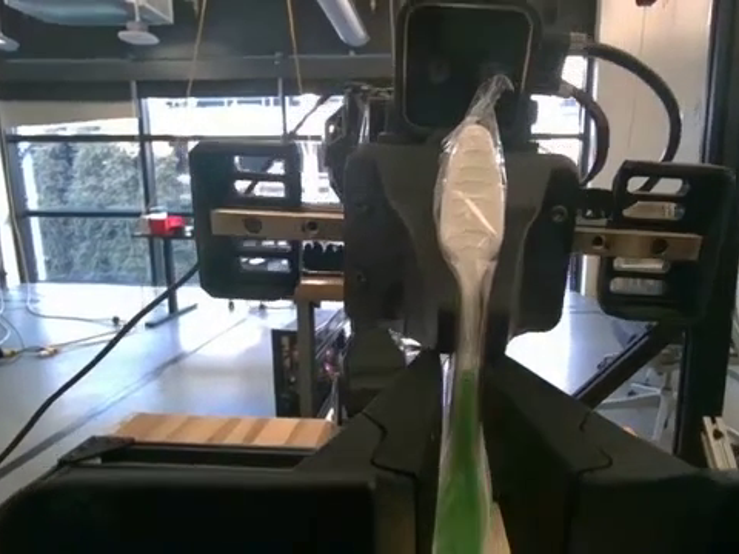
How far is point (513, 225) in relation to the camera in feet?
0.45

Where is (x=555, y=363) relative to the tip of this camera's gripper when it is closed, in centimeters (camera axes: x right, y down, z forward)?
(116.7, 53.6, 297.1)

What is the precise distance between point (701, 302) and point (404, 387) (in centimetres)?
14.2

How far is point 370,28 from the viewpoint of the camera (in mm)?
3876

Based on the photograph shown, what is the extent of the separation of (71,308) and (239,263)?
4.97 metres

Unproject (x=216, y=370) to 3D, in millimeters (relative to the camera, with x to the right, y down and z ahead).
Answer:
(-981, 604, 3331)

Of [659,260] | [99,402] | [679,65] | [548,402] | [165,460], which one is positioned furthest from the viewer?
[679,65]

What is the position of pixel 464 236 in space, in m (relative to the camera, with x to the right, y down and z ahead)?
(0.020, -0.009, 0.105)

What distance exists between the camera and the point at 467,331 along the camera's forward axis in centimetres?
9.9

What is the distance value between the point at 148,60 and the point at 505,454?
506.0cm

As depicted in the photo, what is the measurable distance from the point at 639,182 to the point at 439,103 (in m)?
0.08

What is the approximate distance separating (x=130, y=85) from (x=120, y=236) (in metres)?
1.31

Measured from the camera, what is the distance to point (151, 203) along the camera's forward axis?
181.62 inches

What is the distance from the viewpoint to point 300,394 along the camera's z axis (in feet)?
6.67

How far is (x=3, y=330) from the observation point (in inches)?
157.02

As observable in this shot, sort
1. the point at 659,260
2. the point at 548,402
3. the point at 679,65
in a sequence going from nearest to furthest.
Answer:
the point at 548,402 → the point at 659,260 → the point at 679,65

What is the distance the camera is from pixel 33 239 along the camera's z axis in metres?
4.87

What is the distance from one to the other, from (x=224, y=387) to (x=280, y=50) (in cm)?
270.9

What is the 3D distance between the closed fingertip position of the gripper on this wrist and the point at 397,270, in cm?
6.0

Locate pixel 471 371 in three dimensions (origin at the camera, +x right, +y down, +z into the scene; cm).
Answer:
(2.0, 1.9, 9.7)

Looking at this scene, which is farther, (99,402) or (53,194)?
(53,194)

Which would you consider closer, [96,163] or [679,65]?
[679,65]

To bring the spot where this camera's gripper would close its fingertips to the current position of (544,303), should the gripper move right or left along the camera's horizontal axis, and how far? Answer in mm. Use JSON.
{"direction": "right", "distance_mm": 37}

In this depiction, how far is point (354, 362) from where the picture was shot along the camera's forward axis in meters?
0.54

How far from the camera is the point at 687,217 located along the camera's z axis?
16.6 centimetres

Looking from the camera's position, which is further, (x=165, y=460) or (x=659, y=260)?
(x=165, y=460)

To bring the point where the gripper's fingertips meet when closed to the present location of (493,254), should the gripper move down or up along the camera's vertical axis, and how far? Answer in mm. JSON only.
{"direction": "up", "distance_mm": 25}
